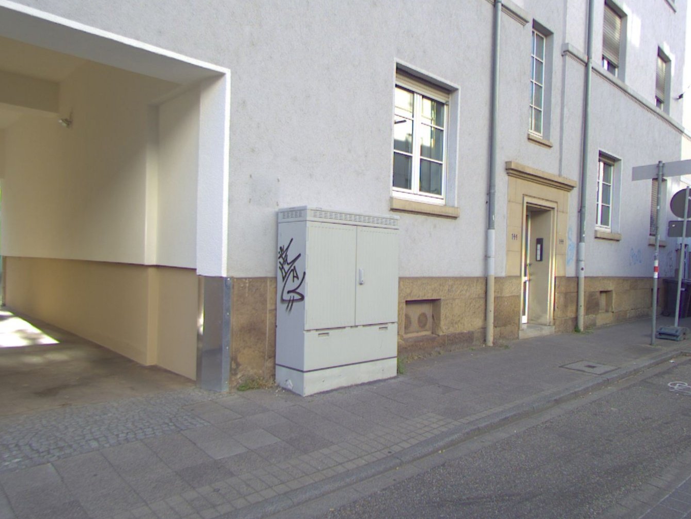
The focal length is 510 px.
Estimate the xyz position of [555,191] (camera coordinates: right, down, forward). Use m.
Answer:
(4.08, -1.26, 9.92)

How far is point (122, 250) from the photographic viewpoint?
22.3ft

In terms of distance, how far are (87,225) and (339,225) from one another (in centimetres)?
459

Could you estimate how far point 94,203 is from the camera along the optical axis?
7.62 meters

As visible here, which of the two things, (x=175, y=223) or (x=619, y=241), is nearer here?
(x=175, y=223)

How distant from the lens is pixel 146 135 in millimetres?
6213

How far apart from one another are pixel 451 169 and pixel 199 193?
4.05 metres

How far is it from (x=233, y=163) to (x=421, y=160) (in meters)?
3.85

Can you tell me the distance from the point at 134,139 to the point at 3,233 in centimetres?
838

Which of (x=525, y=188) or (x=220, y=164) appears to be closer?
(x=220, y=164)

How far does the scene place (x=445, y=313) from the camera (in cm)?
754

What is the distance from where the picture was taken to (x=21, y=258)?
11.5 m

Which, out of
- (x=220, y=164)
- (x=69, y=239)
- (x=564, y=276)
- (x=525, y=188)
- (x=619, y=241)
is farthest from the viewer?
(x=619, y=241)

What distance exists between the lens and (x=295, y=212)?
530cm

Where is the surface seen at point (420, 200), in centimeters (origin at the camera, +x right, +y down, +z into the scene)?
(103, -78, 705)

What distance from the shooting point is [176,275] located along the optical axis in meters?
6.06

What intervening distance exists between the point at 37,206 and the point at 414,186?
7.55 m

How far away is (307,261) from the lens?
5112 mm

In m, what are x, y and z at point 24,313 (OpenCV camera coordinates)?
(-6.78, 1.11, 10.86)

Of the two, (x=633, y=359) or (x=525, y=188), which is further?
(x=525, y=188)

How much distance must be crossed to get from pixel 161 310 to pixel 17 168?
757cm

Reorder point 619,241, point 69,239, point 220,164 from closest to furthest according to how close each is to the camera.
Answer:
point 220,164 → point 69,239 → point 619,241

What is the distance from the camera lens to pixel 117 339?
7080 mm
